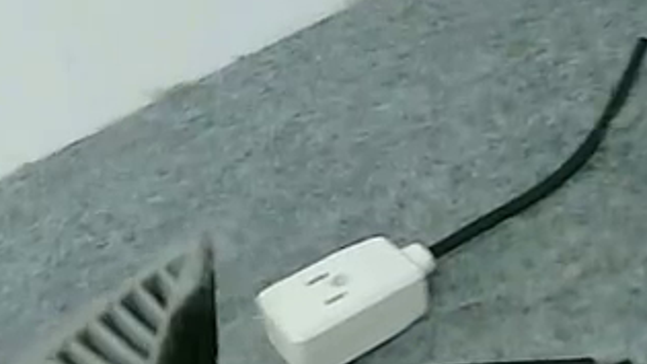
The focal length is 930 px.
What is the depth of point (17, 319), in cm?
36.5
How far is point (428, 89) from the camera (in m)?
0.417
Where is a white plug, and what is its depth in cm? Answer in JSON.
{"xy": [356, 297], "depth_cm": 29.0}
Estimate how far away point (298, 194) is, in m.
0.379
